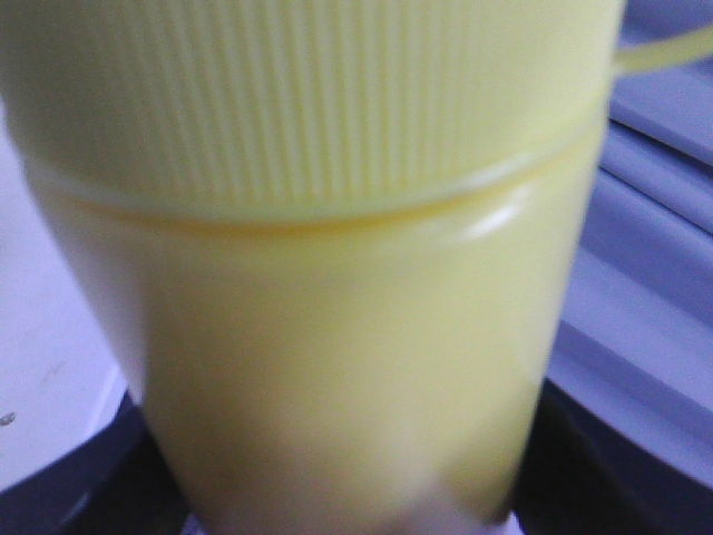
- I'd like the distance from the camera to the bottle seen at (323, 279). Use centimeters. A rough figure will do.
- The bottle seen at (323, 279) sits about 5 cm away.
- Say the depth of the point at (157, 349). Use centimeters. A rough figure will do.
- About 6 cm.
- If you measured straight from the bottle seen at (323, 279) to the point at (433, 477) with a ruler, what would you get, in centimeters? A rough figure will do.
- My estimate is 3 cm.
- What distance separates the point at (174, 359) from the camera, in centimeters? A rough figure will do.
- Somewhere near 6 cm.
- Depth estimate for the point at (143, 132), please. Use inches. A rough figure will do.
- About 2 in from the camera.
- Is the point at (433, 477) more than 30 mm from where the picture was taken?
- yep
